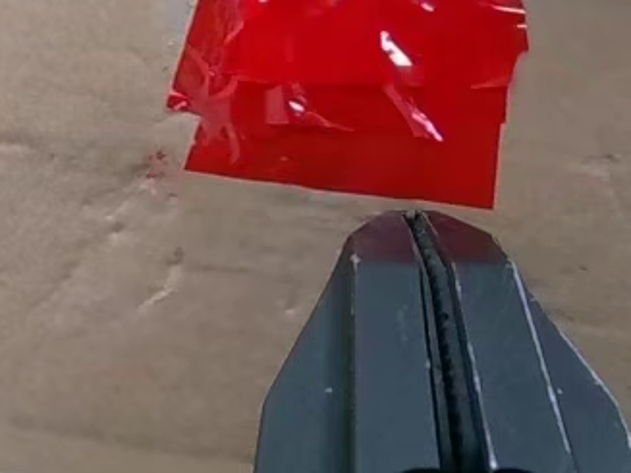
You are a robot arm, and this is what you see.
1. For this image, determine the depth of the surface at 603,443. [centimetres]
6.2
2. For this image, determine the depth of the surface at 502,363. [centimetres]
6.6
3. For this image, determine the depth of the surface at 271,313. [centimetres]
10.0
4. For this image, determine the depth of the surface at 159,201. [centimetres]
10.9
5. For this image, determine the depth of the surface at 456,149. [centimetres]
10.9
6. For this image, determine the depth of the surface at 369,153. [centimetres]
10.9
